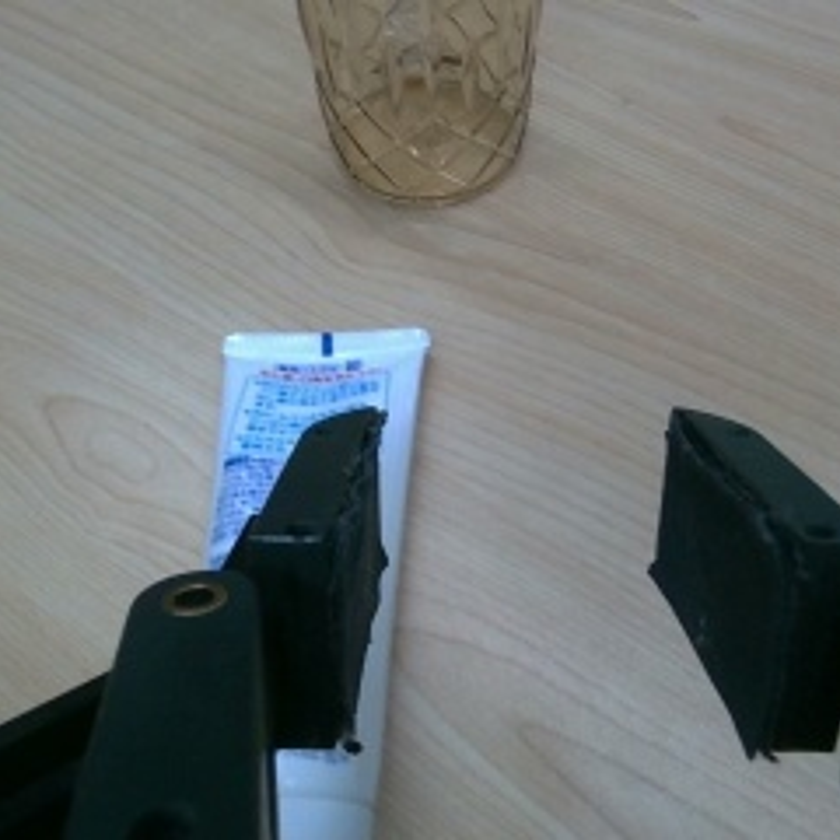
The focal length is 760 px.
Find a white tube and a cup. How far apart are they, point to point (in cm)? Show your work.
White tube: at (302, 376), depth ≈ 22.1 cm
Cup: at (425, 61), depth ≈ 22.0 cm
Offset across the image ≈ 9.8 cm
Depth offset = 22.1 - 22.0 = 0.1 cm
Total distance = sqrt(offset across the image^2 + depth offset^2) = sqrt(9.8^2 + 0.1^2) = 9.8 cm
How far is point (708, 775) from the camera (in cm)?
17.3
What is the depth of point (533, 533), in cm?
20.3
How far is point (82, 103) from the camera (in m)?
0.295
